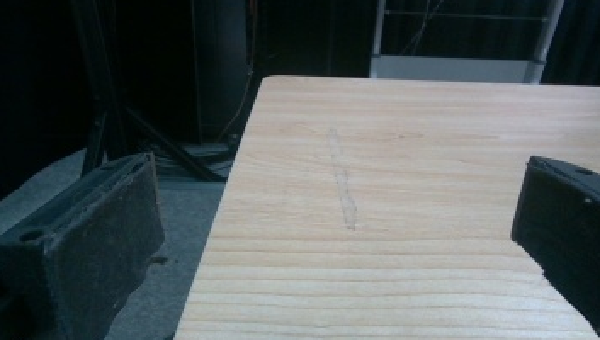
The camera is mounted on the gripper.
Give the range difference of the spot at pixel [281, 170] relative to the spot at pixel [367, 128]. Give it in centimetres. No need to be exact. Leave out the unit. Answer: -8
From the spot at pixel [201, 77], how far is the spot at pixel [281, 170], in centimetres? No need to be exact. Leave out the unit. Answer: 129
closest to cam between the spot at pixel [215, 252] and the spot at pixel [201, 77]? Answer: spot at pixel [215, 252]
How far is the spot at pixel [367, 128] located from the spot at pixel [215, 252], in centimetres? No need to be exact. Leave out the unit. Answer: 21
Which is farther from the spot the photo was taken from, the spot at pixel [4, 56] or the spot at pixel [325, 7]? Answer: spot at pixel [325, 7]
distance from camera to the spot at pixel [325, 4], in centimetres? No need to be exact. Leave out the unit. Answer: 162
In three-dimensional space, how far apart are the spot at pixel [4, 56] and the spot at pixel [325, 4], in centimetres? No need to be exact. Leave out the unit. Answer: 120
